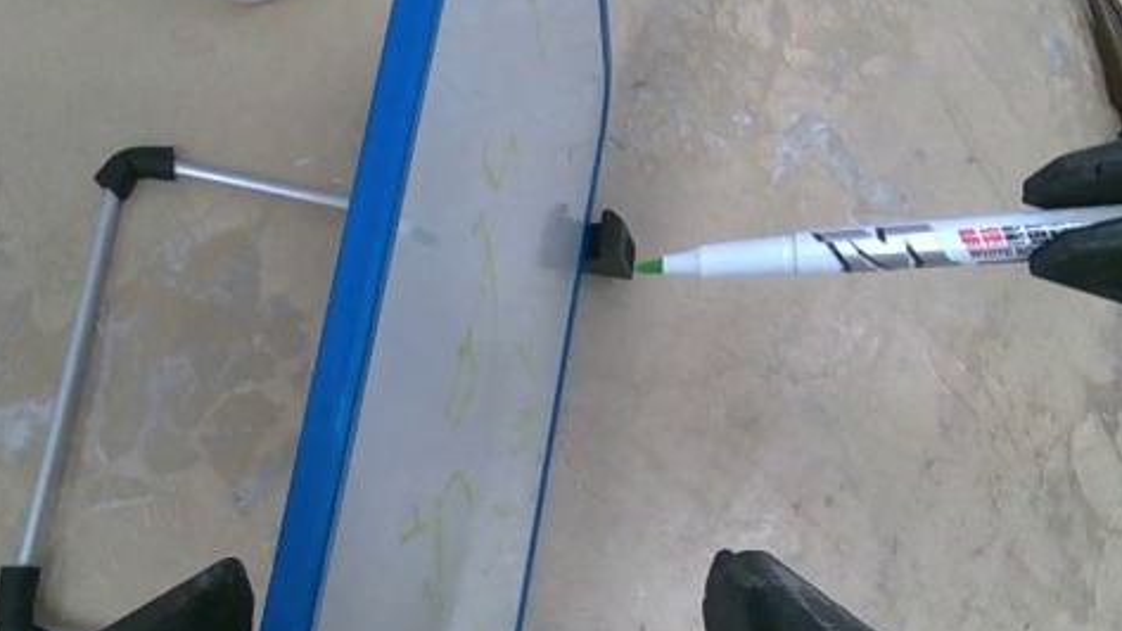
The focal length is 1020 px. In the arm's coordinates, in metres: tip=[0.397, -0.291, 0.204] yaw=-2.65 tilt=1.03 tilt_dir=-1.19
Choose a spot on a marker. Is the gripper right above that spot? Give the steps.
Marker: at (973, 240)
Spot straight below the gripper: (410, 575)
Offset right in the picture ~ 0.101 m
Offset up in the picture ~ 0.068 m
Picture right, in the arm's axes = (cos(yaw), sin(yaw)) = (cos(-2.65), sin(-2.65)) = (-0.882, -0.472)
Picture up, in the arm's axes = (-sin(yaw), cos(yaw)) = (0.472, -0.882)
Move = offset right * picture right + offset up * picture up = 0.101 * (-0.882, -0.472) + 0.068 * (0.472, -0.882) = (-0.057, -0.108) m
Target = tip + move = (0.397, -0.291) + (-0.057, -0.108) = (0.340, -0.399) m
Distance to move = sqrt((-0.057)**2 + (-0.108)**2) = 0.122 m
Lined up (within 0.02 m)? 0.122 >= 0.02, so no
